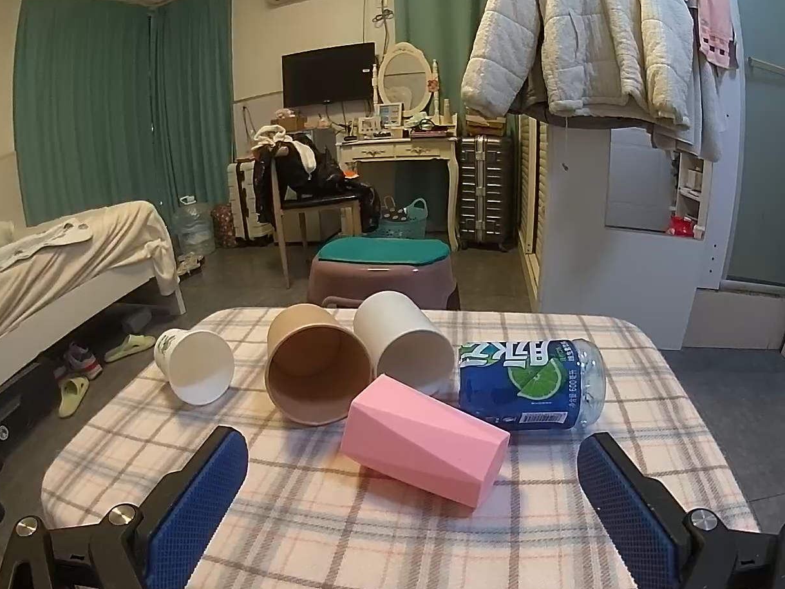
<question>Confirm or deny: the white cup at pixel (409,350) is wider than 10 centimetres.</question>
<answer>No</answer>
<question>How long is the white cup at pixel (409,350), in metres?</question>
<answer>0.111 metres</answer>
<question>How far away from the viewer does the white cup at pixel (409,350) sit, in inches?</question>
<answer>12.7 inches</answer>
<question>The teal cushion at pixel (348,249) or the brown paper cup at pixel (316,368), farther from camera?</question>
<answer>The teal cushion</answer>
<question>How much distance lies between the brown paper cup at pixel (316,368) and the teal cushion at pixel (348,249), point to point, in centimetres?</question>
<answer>60.1 centimetres</answer>
